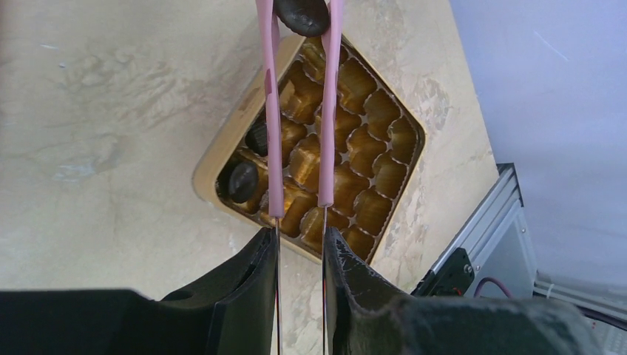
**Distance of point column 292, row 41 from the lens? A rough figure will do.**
11 inches

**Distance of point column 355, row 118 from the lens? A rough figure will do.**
12 inches

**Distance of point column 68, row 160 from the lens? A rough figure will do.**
9 inches

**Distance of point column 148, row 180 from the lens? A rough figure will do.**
10 inches

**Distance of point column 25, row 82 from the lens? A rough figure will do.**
8 inches

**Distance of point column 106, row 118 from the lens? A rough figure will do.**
9 inches

